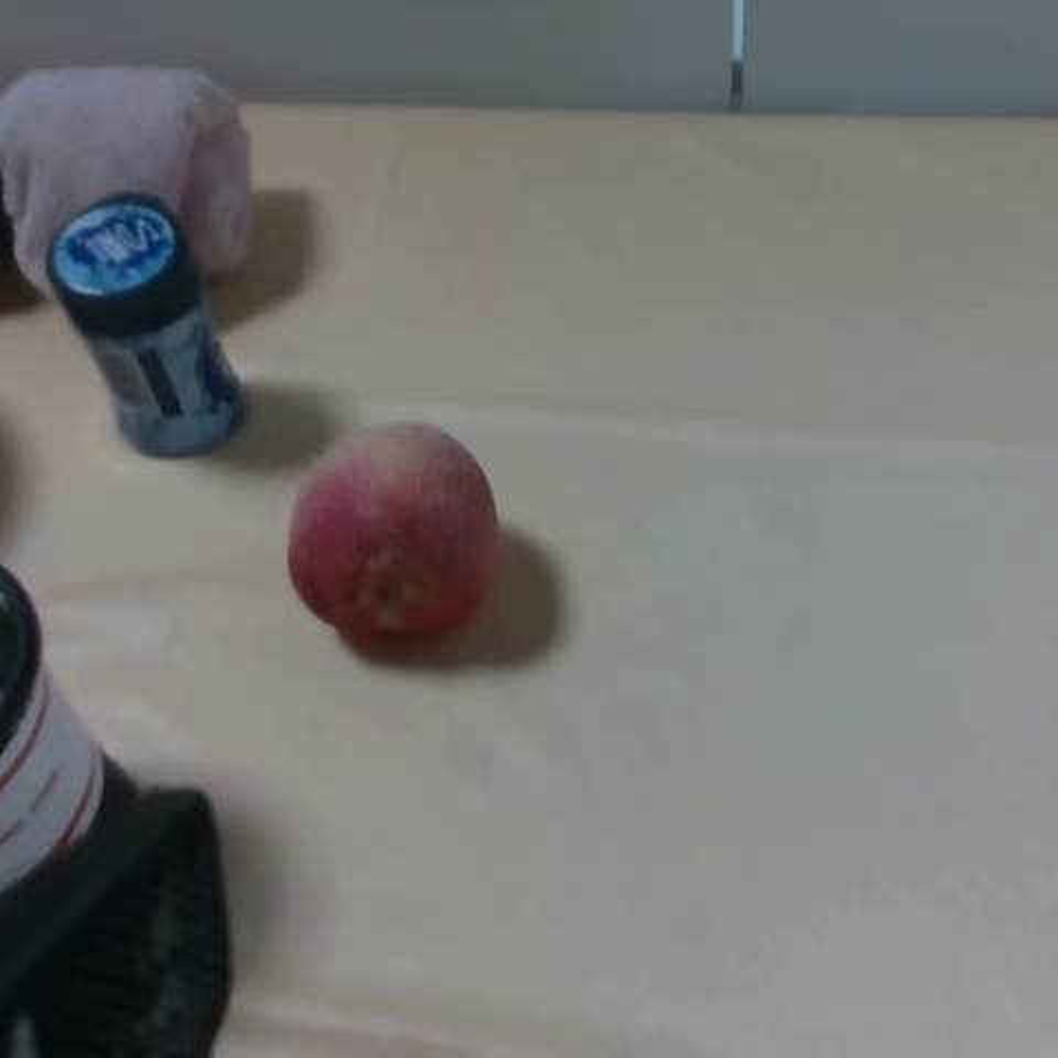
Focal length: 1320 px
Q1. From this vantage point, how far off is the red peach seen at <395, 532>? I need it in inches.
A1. 16.3 in

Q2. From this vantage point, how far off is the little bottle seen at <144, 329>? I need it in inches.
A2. 18.3 in

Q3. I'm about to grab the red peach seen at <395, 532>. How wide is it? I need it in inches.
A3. 2.7 in

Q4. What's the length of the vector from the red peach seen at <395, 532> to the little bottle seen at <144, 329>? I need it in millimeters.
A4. 131 mm

